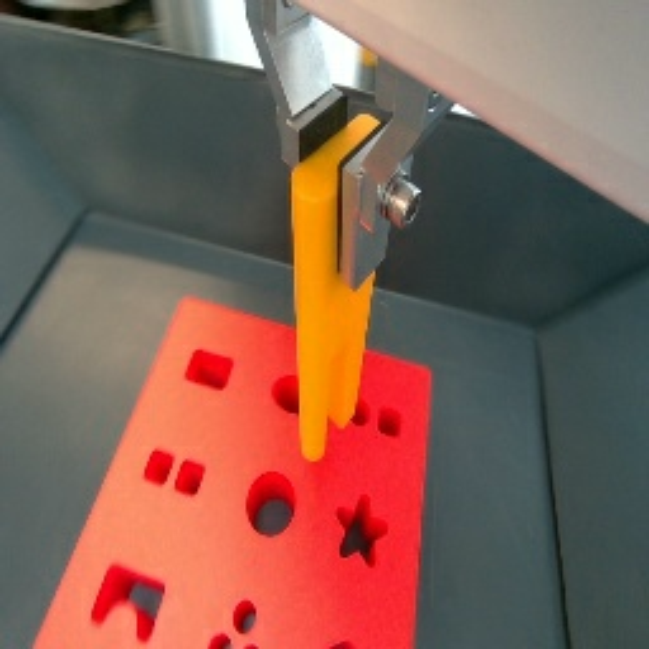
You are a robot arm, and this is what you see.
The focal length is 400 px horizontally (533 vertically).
Input: Checking: how far is the point at (335, 292) from my camera right now?
Output: 16.0 cm
Input: How far away from the viewer does the point at (346, 254) sit?
Output: 14.0 cm
Input: Between the point at (346, 254) and the point at (110, 257), what's the distance?
Output: 39.7 cm
